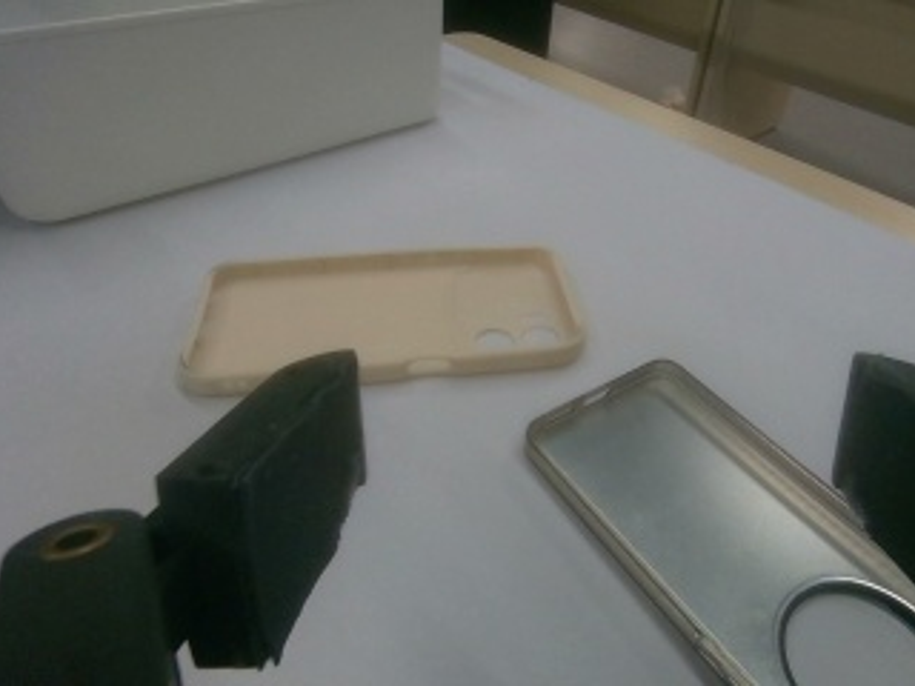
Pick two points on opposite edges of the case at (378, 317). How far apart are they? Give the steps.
Real size ≈ 16.8 cm
Opposite edges: (192, 331), (574, 304)
Apparent size = √((574 − 192)² + (331 − 304)²) = 383 px
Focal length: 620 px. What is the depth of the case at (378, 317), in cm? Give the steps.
Depth = focal length × real size / apparent size = 620 × 16.8 / 383 = 27.2 cm
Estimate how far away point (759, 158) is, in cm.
48.9
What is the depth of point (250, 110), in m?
0.35
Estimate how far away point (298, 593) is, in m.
0.07
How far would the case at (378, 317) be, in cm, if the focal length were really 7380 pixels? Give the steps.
Depth = focal length × real size / apparent size = 7380 × 16.8 / 383 = 323.7 cm
